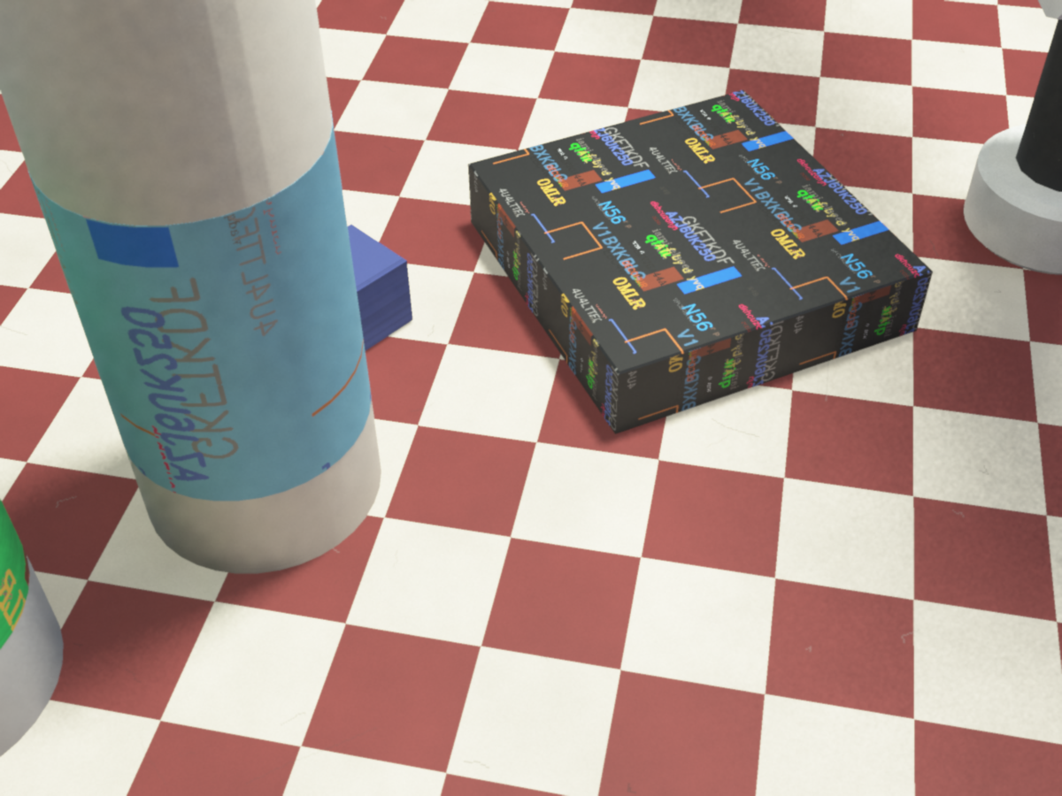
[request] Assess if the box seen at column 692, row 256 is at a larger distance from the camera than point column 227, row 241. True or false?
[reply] true
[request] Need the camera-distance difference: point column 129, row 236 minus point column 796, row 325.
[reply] -15.4 cm
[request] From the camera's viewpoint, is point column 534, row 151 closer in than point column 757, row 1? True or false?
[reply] true
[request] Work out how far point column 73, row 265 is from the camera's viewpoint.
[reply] 37.2 cm
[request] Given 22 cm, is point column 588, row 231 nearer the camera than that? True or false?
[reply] false
